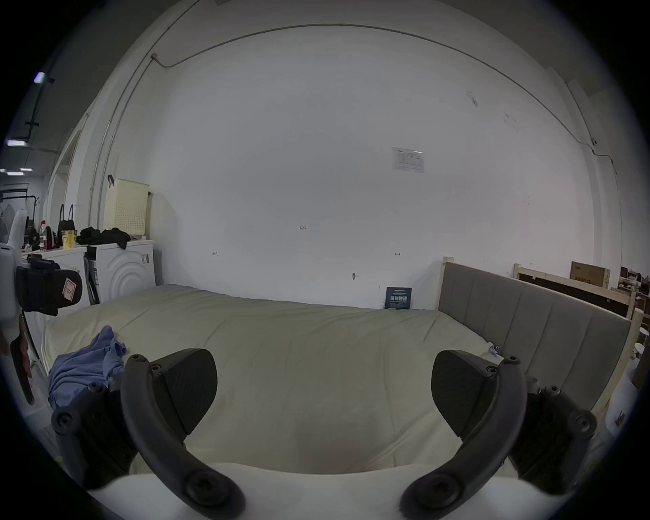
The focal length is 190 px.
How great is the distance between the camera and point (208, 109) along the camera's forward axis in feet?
3.68

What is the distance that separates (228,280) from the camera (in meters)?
1.25

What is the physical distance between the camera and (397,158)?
1.10m

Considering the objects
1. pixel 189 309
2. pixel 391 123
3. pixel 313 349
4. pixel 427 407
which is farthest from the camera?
pixel 391 123

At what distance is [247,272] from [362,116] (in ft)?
4.37

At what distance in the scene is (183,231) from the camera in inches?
48.85

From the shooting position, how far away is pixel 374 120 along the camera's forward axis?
1067 mm

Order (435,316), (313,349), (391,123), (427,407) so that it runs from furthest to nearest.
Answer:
(391,123) → (435,316) → (313,349) → (427,407)

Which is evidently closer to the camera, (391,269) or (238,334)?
(238,334)

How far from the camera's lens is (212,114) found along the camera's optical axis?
1.13 m

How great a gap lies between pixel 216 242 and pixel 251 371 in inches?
40.79

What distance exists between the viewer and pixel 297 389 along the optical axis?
44.1 cm

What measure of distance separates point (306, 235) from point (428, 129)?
117.6 centimetres

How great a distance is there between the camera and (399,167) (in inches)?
43.49

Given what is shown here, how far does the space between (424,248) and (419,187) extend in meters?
0.41

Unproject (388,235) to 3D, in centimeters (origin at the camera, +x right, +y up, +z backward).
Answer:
(39.6, 15.8, -116.2)

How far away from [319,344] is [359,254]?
2.155 feet

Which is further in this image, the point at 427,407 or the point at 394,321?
the point at 394,321

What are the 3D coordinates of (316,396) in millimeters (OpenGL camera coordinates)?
(-24, -355, -418)

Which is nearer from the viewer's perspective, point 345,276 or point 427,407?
point 427,407

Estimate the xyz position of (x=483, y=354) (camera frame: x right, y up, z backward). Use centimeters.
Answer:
(58.1, -34.5, -48.8)

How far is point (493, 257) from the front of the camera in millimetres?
1112

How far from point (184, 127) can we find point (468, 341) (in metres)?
2.48
